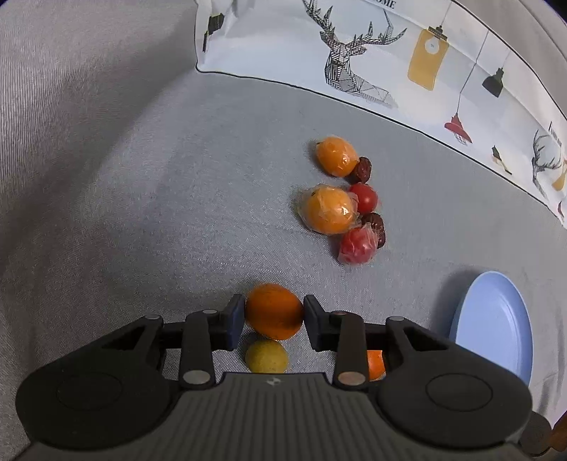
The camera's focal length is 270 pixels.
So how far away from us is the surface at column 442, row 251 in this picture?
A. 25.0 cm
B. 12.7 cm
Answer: A
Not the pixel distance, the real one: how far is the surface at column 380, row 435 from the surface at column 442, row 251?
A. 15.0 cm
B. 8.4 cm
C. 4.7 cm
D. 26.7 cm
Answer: D
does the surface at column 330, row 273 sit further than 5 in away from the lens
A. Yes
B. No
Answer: A
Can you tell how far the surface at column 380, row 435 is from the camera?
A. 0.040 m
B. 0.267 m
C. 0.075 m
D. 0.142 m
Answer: A
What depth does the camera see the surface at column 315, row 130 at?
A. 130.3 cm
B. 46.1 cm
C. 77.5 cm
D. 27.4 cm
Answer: D
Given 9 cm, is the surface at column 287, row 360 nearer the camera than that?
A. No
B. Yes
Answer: A
